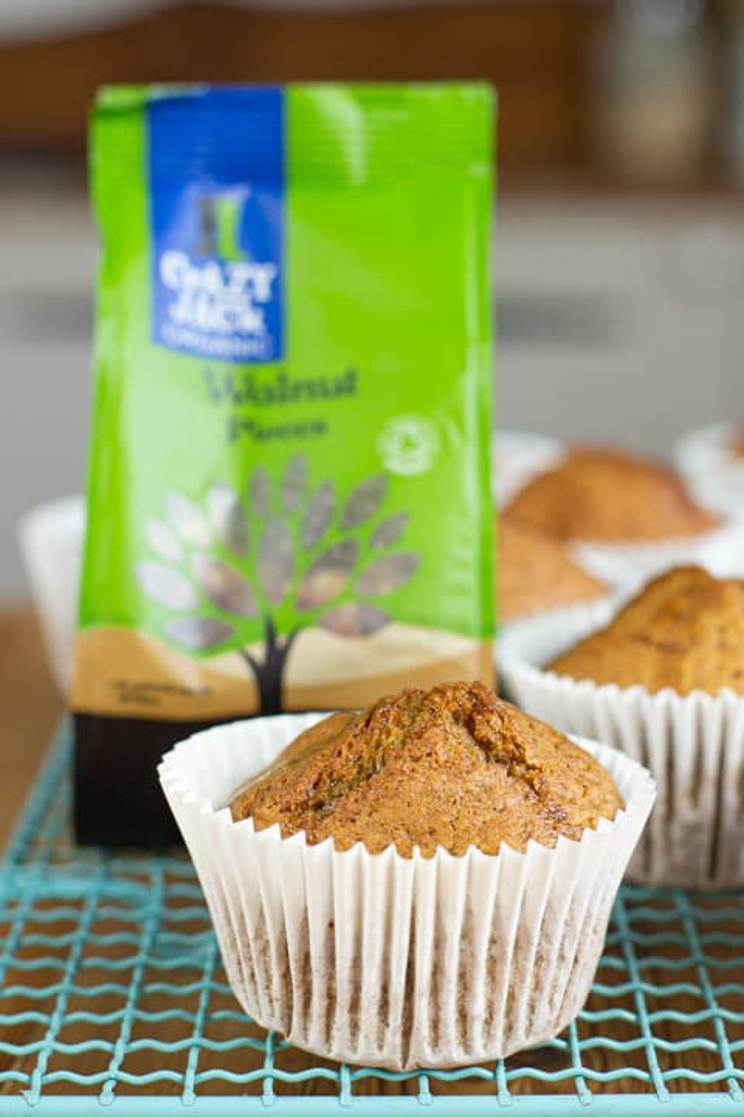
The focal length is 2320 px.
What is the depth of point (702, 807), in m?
0.487
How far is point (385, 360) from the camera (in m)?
0.504
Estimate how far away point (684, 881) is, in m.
0.492
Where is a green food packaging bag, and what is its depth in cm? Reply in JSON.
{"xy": [278, 413], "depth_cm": 50.3}
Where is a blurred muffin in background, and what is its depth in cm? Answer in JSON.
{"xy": [611, 500], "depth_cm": 63.1}
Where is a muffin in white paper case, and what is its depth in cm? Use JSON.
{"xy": [397, 919], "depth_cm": 41.2}
